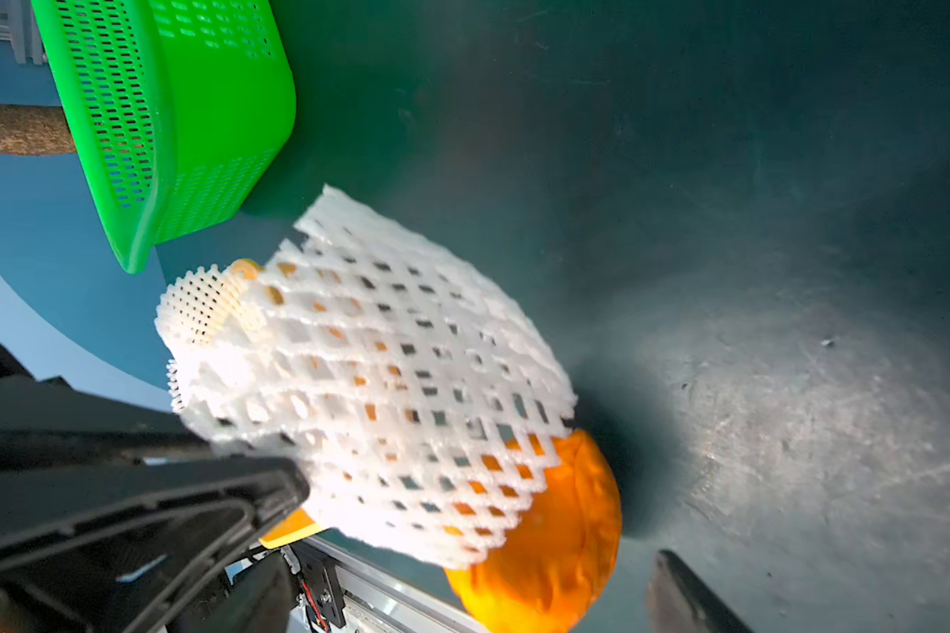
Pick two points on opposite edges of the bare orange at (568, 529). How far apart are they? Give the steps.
True size ≈ 6.7 cm
Opposite edges: (486, 627), (614, 475)
Size in pixels = √((614 − 486)² + (627 − 475)²) = 199 px
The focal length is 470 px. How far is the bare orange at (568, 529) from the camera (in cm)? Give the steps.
Depth = focal length × true size / size in pixels = 470 × 6.7 / 199 = 15.8 cm
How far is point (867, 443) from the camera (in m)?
0.138
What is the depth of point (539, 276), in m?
0.209
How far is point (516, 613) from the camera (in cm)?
15.6
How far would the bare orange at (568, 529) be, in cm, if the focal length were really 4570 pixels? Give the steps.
Depth = focal length × true size / size in pixels = 4570 × 6.7 / 199 = 153.9 cm
